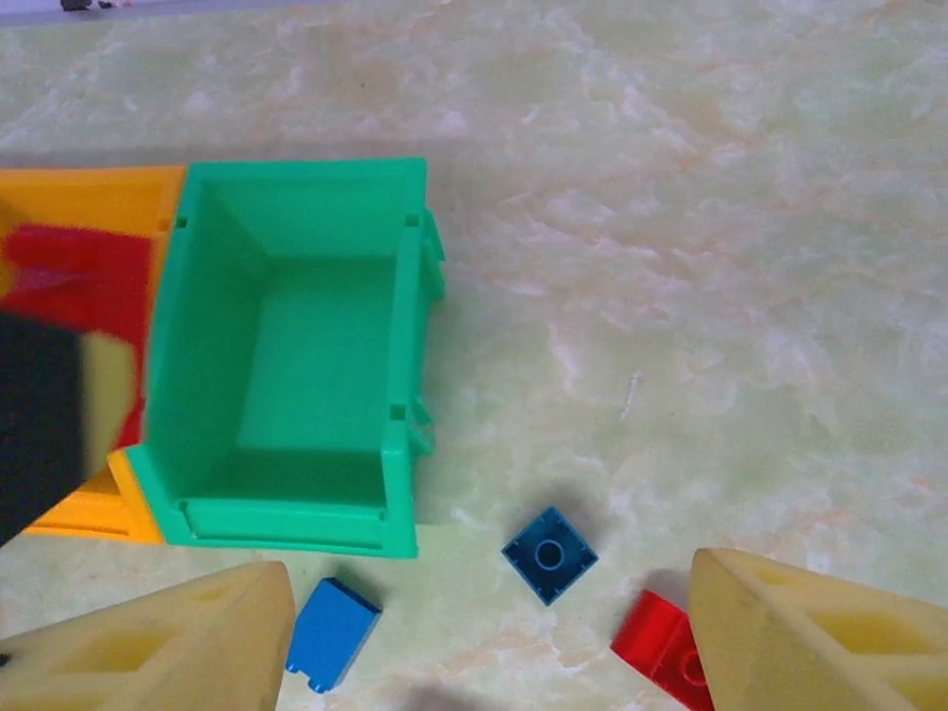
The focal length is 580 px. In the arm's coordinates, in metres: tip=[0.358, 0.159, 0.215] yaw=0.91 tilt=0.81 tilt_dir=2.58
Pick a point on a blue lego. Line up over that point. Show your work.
Blue lego: at (336, 618)
Spot straight below the gripper: (532, 579)
Offset right in the picture: about -0.092 m
Offset up in the picture: about -0.016 m
Picture right, in the arm's axes = (cos(yaw), sin(yaw)) = (cos(0.91), sin(0.91)) = (0.614, 0.790)
Picture up, in the arm's axes = (-sin(yaw), cos(yaw)) = (-0.790, 0.614)
Move = offset right * picture right + offset up * picture up = -0.092 * (0.614, 0.790) + (-0.016) * (-0.790, 0.614) = (-0.044, -0.083) m
New position = tip + move = (0.358, 0.159) + (-0.044, -0.083) = (0.314, 0.076) m
Distance to move = sqrt((-0.044)^2 + (-0.083)^2) = 0.094 m
Lined up before the move (within 0.02 m)? 0.094 >= 0.02, so no
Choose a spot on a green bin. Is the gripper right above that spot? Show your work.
Green bin: at (288, 421)
Spot straight below the gripper: (532, 579)
Offset right in the picture: about -0.129 m
Offset up in the picture: about 0.082 m
Picture right, in the arm's axes = (cos(yaw), sin(yaw)) = (cos(0.91), sin(0.91)) = (0.614, 0.790)
Picture up, in the arm's axes = (-sin(yaw), cos(yaw)) = (-0.790, 0.614)
Move = offset right * picture right + offset up * picture up = -0.129 * (0.614, 0.790) + 0.082 * (-0.790, 0.614) = (-0.144, -0.052) m
New position = tip + move = (0.358, 0.159) + (-0.144, -0.052) = (0.214, 0.107) m
Distance to move = sqrt((-0.144)^2 + (-0.052)^2) = 0.153 m
Lined up (within 0.02 m)? 0.153 >= 0.02, so no
